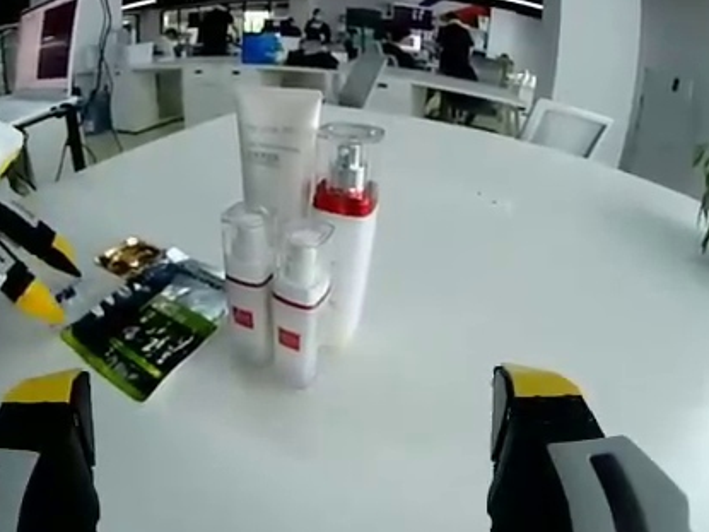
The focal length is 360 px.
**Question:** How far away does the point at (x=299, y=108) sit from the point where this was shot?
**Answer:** Roughly 20.3 centimetres.

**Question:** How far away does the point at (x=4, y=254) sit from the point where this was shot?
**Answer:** Roughly 18.9 centimetres.

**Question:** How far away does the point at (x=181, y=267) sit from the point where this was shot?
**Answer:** Roughly 33.6 centimetres.

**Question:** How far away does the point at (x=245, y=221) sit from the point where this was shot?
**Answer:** Roughly 19.6 centimetres.

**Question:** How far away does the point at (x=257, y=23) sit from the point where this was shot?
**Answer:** Roughly 467.4 centimetres.

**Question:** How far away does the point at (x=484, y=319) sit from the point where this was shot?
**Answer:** Roughly 33.0 centimetres.

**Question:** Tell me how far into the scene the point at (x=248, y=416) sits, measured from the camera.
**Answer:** Roughly 22.2 centimetres.

